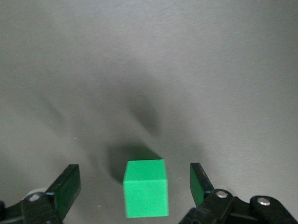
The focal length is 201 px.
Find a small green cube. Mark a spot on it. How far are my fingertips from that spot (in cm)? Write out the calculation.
Where the fingertips would meet: pixel (135, 177), depth ≈ 16.4 cm
Small green cube: pixel (145, 188), depth ≈ 15.6 cm
Forward = object depth - fingertip depth = 15.6 - 16.4 = -0.8 cm
Right of the fingertips ≈ 0.8 cm
Down from the fingertips ≈ 0.5 cm
Total distance = √(forward² + right² + down²) = √((-0.8)² + 0.8² + 0.5²) = 1.2 cm
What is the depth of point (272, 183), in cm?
19.4
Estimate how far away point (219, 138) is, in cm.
18.4
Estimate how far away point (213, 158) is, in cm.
18.9
